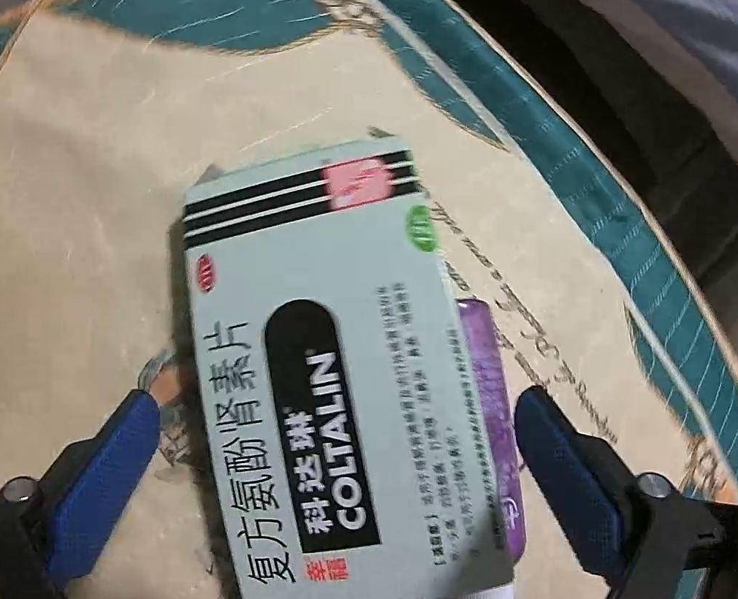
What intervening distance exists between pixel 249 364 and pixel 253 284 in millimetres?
21

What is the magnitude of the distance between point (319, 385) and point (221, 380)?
0.085ft

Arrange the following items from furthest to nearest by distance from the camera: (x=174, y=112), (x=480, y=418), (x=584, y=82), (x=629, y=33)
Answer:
1. (x=584, y=82)
2. (x=629, y=33)
3. (x=174, y=112)
4. (x=480, y=418)

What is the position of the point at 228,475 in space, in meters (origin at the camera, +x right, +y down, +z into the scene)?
(-0.035, 0.045, 0.104)

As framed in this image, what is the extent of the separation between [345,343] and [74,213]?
100mm

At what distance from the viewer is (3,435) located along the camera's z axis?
95 millimetres

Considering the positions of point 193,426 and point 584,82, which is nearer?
point 193,426

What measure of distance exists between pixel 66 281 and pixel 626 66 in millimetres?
522

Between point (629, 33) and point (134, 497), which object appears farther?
point (629, 33)

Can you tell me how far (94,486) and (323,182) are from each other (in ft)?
0.320

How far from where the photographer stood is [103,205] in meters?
0.128

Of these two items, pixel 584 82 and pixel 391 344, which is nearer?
pixel 391 344

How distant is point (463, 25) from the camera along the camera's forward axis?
21.4cm

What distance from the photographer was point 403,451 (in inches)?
3.89

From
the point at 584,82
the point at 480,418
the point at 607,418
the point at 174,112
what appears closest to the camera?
the point at 480,418

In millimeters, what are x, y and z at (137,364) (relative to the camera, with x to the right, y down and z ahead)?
(-68, 20, 119)

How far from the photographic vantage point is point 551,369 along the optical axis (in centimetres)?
17.0

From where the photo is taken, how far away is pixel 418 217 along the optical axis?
11.8 cm

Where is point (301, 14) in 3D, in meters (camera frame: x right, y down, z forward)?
(-0.032, -0.142, 0.190)

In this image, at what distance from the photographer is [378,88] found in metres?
0.189

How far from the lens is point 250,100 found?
163mm

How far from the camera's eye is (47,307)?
11.2 centimetres

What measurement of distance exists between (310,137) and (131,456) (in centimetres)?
13.1
